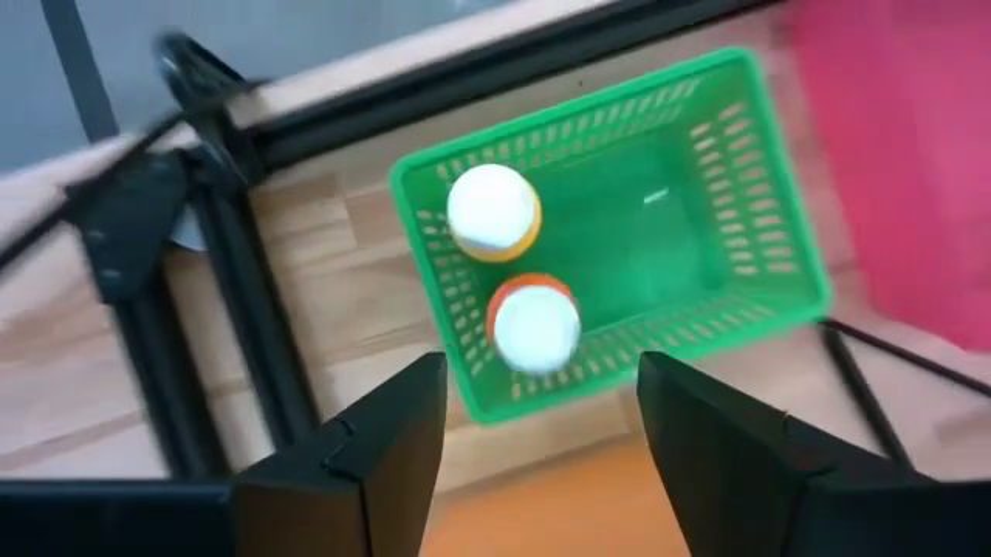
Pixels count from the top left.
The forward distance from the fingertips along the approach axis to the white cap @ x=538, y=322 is 4.6cm.
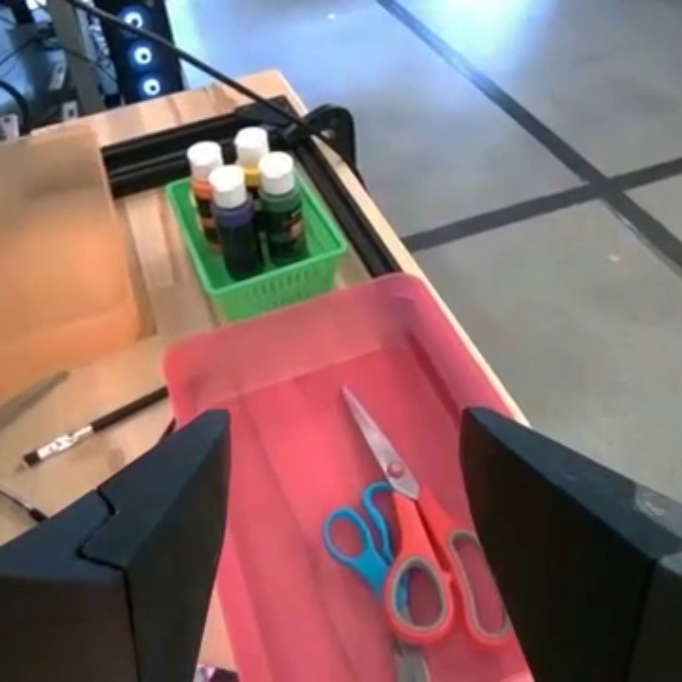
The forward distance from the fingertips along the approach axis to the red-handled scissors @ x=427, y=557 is 18.8cm.
